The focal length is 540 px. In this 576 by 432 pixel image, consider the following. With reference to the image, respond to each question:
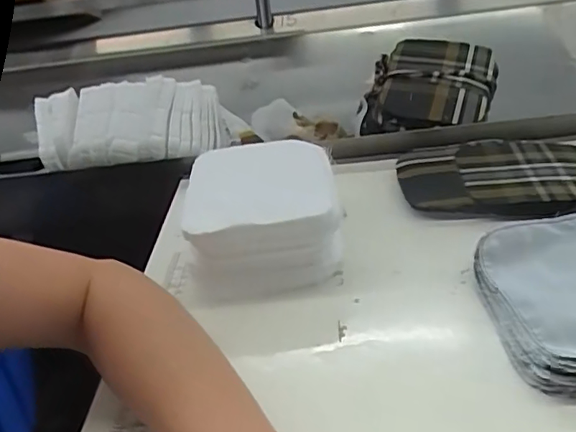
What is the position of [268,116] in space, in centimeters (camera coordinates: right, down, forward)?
(-2.9, -15.1, 81.9)

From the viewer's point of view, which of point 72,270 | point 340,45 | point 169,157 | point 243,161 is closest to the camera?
point 72,270

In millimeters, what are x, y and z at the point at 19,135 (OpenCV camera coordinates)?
(-453, -136, 911)

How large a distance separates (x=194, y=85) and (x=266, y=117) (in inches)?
5.91

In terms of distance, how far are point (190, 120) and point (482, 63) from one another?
0.39 m

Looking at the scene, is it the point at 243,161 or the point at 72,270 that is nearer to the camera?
the point at 72,270

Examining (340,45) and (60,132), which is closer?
(60,132)

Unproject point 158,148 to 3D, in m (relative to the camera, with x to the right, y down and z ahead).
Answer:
(-0.154, -0.081, 0.643)

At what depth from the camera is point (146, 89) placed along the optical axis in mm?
699

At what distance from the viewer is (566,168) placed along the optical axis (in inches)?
21.50

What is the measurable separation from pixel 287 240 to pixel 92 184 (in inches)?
12.76

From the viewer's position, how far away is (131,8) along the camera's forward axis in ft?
3.94

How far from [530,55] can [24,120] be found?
0.90 metres

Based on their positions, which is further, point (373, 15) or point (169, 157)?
point (373, 15)

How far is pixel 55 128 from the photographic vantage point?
2.179 ft

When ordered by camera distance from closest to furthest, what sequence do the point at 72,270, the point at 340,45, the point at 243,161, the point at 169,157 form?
the point at 72,270, the point at 243,161, the point at 169,157, the point at 340,45

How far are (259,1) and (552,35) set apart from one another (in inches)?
21.23

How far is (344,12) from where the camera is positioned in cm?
100.8

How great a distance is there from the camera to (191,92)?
2.260ft

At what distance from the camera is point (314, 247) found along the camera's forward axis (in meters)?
0.44

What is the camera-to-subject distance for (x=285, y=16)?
1.07 meters

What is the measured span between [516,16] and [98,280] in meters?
0.96

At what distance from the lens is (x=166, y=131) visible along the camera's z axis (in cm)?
65.6
